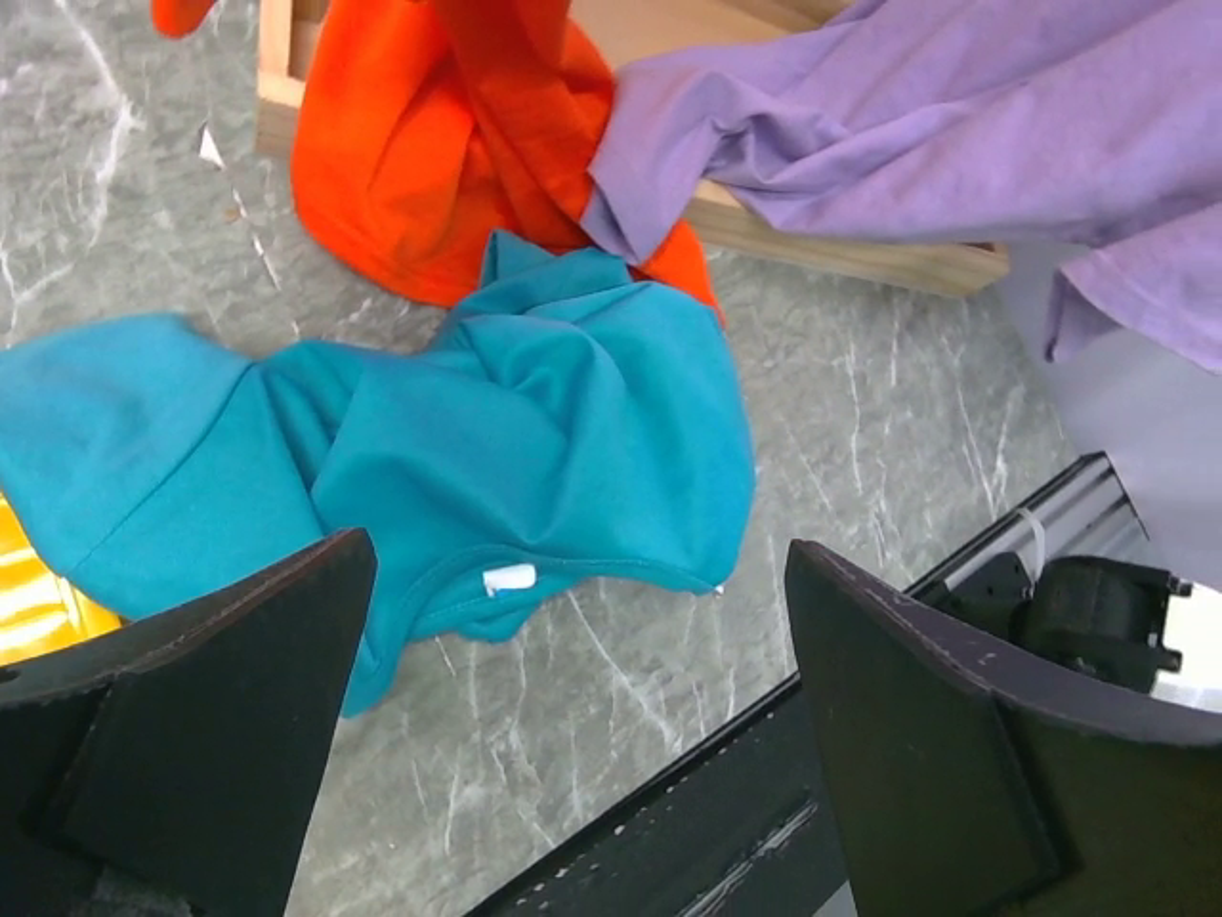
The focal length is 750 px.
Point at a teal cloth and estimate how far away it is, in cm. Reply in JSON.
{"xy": [566, 438], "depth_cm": 36.2}
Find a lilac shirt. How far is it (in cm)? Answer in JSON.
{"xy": [919, 119], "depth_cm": 48.3}
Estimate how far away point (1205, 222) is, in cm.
33.6
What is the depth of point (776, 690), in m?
0.482
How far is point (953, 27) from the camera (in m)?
0.485
